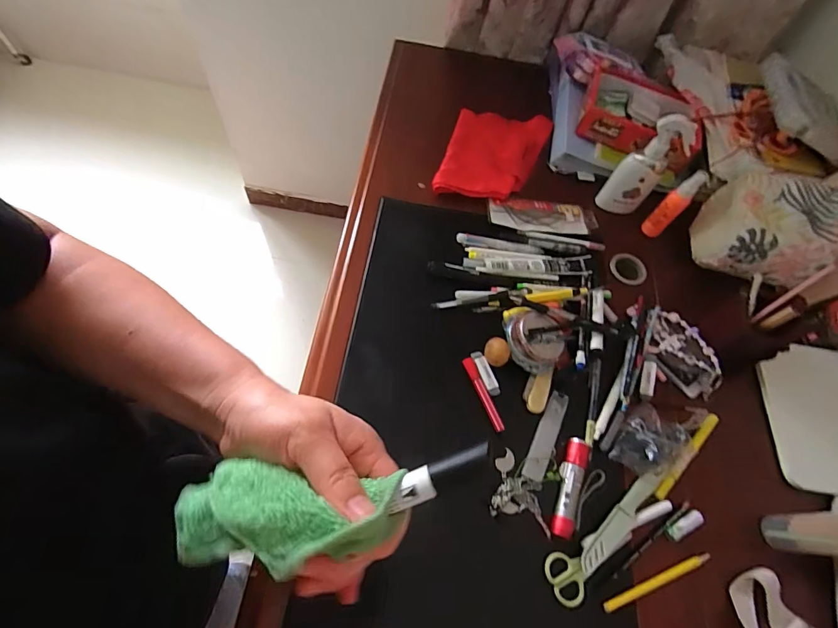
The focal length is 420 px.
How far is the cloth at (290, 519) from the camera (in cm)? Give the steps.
Edges: (173, 511), (398, 528)
Real size across the line of sight ≈ 11.5 cm
Apparent size = √((398 - 173)² + (528 - 511)²) = 226 px
Distance = focal length × real size / apparent size = 420 × 11.5 / 226 = 21.4 cm
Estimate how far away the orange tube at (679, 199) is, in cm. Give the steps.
Edges: (705, 171), (644, 235)
Real size across the line of sight ≈ 13.9 cm
Apparent size = √((705 - 644)² + (235 - 171)²) = 88 px
Distance = focal length × real size / apparent size = 420 × 13.9 / 88 = 66.3 cm
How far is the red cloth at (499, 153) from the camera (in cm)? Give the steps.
Edges: (433, 190), (551, 121)
Real size across the line of sight ≈ 23.9 cm
Apparent size = √((551 - 433)² + (190 - 121)²) = 137 px
Distance = focal length × real size / apparent size = 420 × 23.9 / 137 = 73.3 cm
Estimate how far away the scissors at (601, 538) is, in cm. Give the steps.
Edges: (663, 472), (562, 605)
Real size across the line of sight ≈ 19.4 cm
Apparent size = √((663 - 562)² + (605 - 472)²) = 167 px
Distance = focal length × real size / apparent size = 420 × 19.4 / 167 = 48.8 cm
